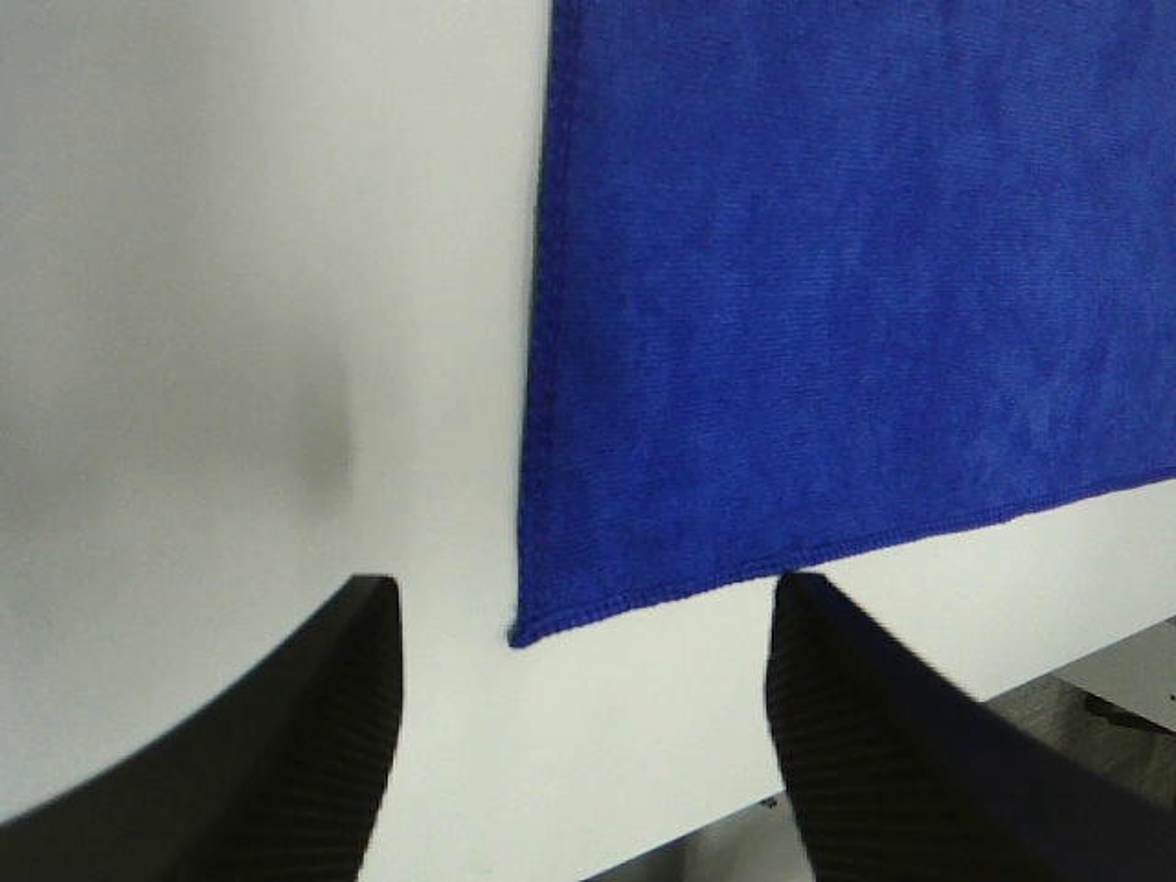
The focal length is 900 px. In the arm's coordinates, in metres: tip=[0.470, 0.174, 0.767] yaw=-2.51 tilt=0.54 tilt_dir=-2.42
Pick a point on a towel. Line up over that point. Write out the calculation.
Towel: pixel (855, 304)
Going straight down, the gripper lands at: (459, 522)
Offset right in the picture ≈ 0.097 m
Offset up in the picture ≈ 0.027 m
Picture right, in the arm's axes = (cos(yaw), sin(yaw)) = (cos(-2.51), sin(-2.51)) = (-0.807, -0.590)
Picture up, in the arm's axes = (-sin(yaw), cos(yaw)) = (0.590, -0.807)
Move = offset right × picture right + offset up × picture up = 0.097 × (-0.807, -0.590) + 0.027 × (0.590, -0.807) = (-0.062, -0.079) m
Goal = tip + move = (0.470, 0.174) + (-0.062, -0.079) = (0.408, 0.095) m
Length of the move = √((-0.062)² + (-0.079)²) = 0.100 m
Lined up before moving (within 0.02 m)? 0.100 ≥ 0.02, so no
